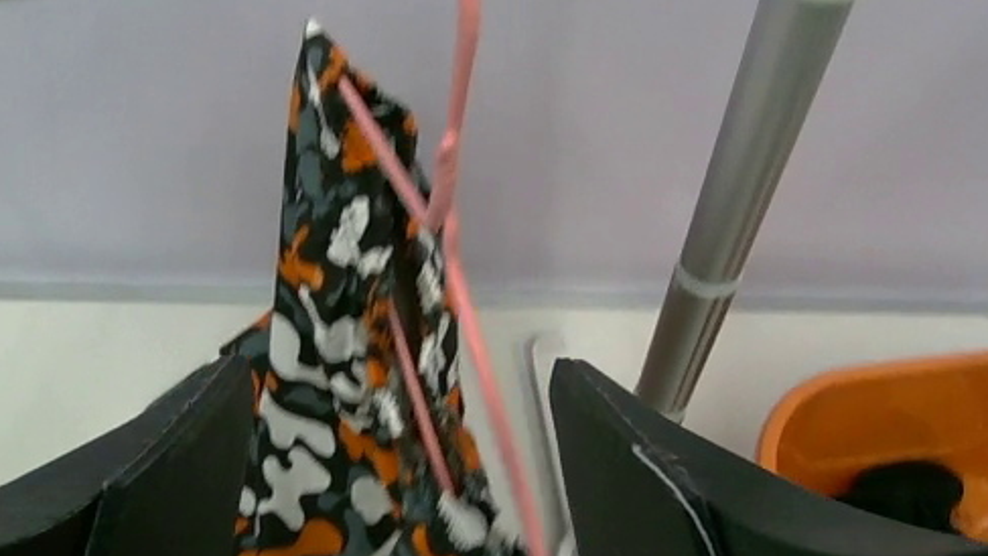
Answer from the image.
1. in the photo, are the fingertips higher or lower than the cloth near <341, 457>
Higher.
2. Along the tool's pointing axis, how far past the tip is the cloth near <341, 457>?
15.7cm.
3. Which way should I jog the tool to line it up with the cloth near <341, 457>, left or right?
Left.
